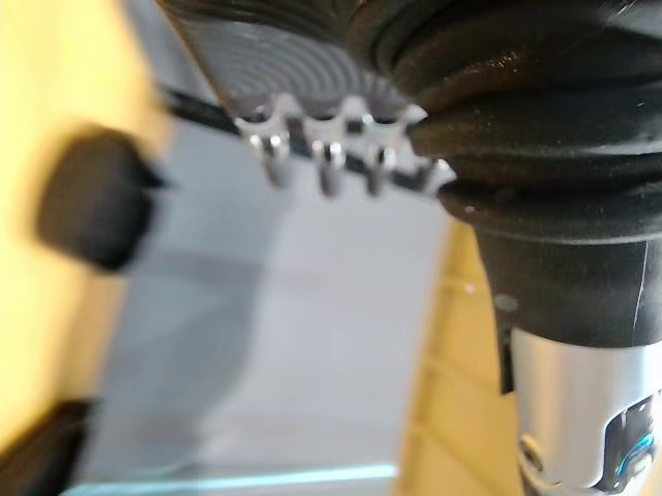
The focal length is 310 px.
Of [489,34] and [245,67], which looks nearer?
[489,34]

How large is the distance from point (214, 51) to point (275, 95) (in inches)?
1.09

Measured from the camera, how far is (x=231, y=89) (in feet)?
0.350

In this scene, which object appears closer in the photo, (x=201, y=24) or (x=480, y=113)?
(x=480, y=113)

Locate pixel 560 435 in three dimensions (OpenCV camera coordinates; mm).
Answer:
(43, 35, 62)

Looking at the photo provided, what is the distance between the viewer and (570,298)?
0.053 metres

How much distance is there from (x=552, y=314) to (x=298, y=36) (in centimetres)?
8.4

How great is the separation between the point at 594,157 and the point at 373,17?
4.3 centimetres

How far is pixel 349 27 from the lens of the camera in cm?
6.5

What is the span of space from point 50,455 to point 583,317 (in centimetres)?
56.5

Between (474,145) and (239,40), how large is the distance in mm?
69

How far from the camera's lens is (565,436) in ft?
0.200

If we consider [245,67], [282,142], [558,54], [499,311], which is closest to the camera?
[558,54]

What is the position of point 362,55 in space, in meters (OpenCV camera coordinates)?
(0.005, -0.044, 0.069)

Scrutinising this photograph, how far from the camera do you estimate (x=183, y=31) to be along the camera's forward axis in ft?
0.262

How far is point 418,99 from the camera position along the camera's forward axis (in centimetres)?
6.7

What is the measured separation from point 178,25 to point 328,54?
3.8 centimetres

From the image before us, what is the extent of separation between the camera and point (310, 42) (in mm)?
80

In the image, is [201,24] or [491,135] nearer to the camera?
[491,135]

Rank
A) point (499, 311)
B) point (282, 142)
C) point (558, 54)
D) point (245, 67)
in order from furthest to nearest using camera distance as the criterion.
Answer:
point (282, 142)
point (245, 67)
point (499, 311)
point (558, 54)

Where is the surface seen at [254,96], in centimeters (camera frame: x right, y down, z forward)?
(-3.1, -5.7, 11.2)

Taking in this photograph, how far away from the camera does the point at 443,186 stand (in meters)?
0.073

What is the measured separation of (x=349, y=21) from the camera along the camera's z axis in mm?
64
